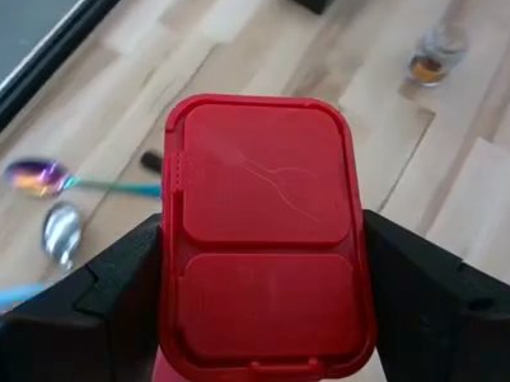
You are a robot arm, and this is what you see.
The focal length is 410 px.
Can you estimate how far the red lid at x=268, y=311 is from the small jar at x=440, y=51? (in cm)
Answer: Approximately 37 centimeters
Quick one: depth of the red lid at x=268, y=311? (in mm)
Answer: Approximately 84 millimeters
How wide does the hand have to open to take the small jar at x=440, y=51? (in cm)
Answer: Approximately 4 centimeters
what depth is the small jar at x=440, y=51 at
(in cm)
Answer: Approximately 37 centimeters
